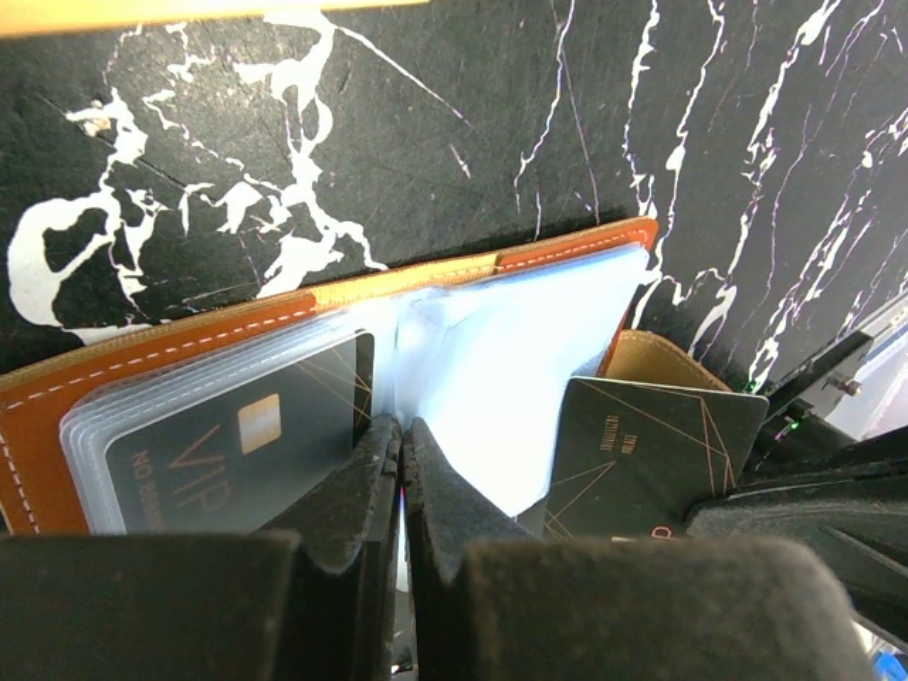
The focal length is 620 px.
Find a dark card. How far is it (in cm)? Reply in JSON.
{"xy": [212, 468], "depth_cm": 11.1}
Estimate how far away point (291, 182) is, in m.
0.103
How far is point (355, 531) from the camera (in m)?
0.075
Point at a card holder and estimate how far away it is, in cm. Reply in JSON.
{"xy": [119, 383], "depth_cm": 9.8}
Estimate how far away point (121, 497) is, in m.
0.101
